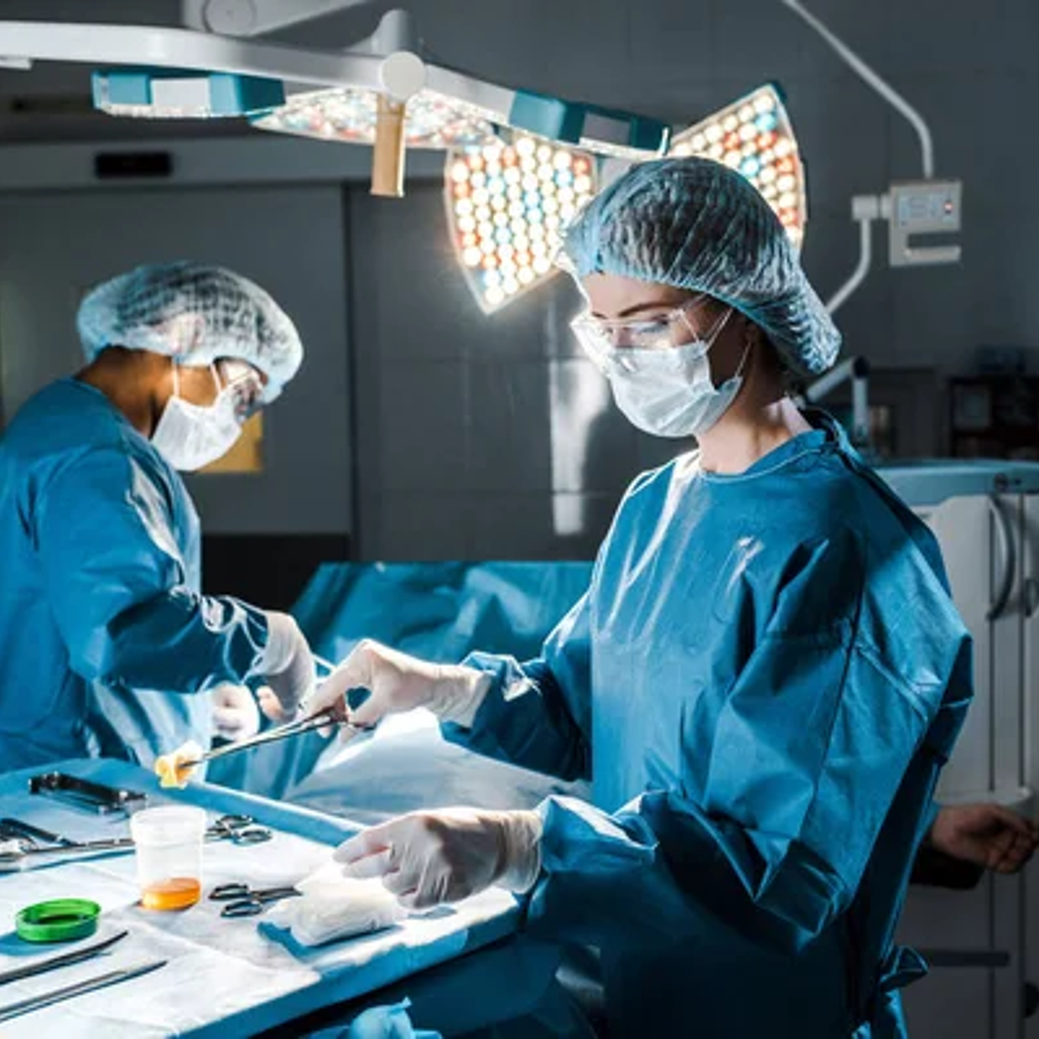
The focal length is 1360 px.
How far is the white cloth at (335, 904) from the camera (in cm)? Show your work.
Edges: (264, 919), (387, 888)
True size ~ 11.5 cm
Apparent size = sqrt((387 - 264)**2 + (919 - 888)**2) = 127 px
Distance from the camera = focal length * true size / apparent size = 1360 * 11.5 / 127 = 123.1 cm
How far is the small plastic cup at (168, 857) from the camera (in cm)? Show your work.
Edges: (168, 804), (168, 911)
True size ~ 10.5 cm
Apparent size = 911 - 804 = 107 px
Distance from the camera = focal length * true size / apparent size = 1360 * 10.5 / 107 = 133.5 cm
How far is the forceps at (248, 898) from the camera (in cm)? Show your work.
Edges: (211, 895), (297, 895)
True size ~ 8.5 cm
Apparent size = 297 - 211 = 86 px
Distance from the camera = focal length * true size / apparent size = 1360 * 8.5 / 86 = 134.4 cm
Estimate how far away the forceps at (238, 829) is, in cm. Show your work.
Edges: (207, 827), (272, 834)
True size ~ 7.5 cm
Apparent size = sqrt((272 - 207)**2 + (834 - 827)**2) = 65 px
Distance from the camera = focal length * true size / apparent size = 1360 * 7.5 / 65 = 156.9 cm
